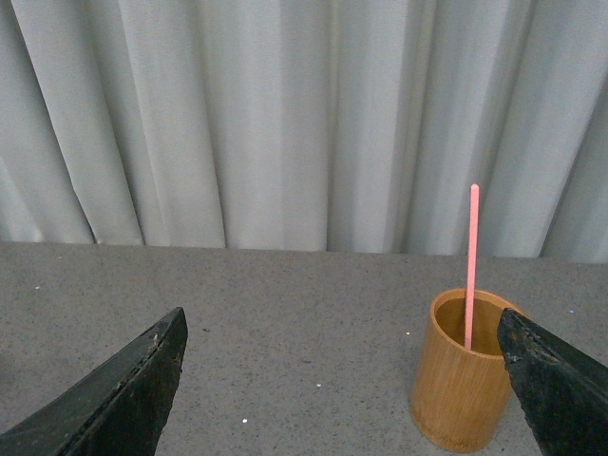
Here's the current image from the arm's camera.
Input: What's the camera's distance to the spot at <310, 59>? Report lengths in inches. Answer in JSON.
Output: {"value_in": 19.1}
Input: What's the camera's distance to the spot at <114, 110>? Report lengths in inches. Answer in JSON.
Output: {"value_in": 21.7}
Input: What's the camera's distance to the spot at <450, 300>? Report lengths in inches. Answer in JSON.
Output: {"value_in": 13.6}
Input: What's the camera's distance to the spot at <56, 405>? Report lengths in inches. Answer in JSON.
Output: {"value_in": 2.6}
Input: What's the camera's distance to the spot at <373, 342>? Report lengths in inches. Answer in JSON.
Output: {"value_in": 18.0}
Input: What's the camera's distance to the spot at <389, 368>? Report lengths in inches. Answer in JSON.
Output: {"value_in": 16.7}
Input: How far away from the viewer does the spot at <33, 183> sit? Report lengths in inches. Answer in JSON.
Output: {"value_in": 23.3}
